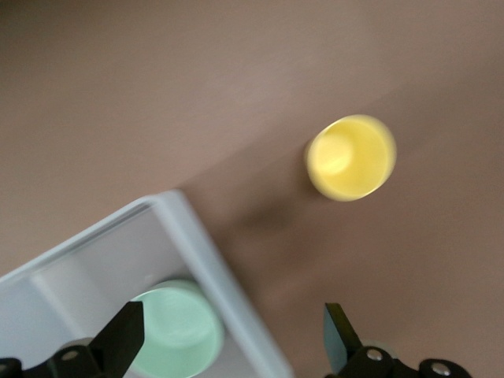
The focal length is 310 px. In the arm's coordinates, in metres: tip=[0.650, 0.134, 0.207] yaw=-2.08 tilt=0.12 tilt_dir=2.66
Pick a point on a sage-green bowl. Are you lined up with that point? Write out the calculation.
Sage-green bowl: at (177, 331)
Going straight down, the gripper lands at: (245, 206)
Offset right in the picture ≈ -0.096 m
Offset up in the picture ≈ -0.169 m
Picture right, in the arm's axes = (cos(yaw), sin(yaw)) = (cos(-2.08), sin(-2.08)) = (-0.487, -0.873)
Picture up, in the arm's axes = (-sin(yaw), cos(yaw)) = (0.873, -0.487)
Move = offset right × picture right + offset up × picture up = -0.096 × (-0.487, -0.873) + (-0.169) × (0.873, -0.487) = (-0.101, 0.166) m
Target = tip + move = (0.650, 0.134) + (-0.101, 0.166) = (0.549, 0.300) m
Length of the move = √((-0.101)² + 0.166²) = 0.194 m
Lined up (within 0.02 m)? 0.194 ≥ 0.02, so no
